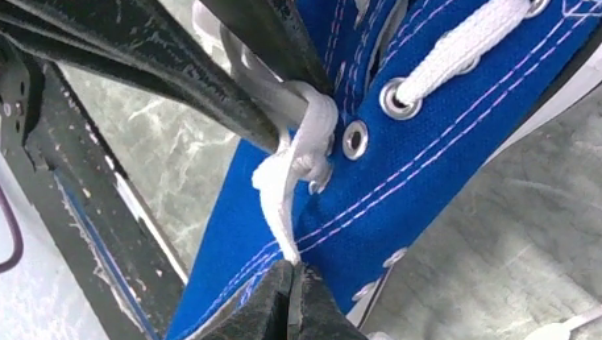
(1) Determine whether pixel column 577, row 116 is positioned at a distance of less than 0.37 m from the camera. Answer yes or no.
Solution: Yes.
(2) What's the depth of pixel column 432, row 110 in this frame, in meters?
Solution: Roughly 0.128 m.
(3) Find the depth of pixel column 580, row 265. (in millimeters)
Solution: Roughly 156 mm.
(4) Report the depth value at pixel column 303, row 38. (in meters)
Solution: Roughly 0.144 m.
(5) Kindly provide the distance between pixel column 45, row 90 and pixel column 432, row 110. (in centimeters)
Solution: Roughly 34.1 cm.
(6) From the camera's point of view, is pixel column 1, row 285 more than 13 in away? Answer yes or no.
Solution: Yes.
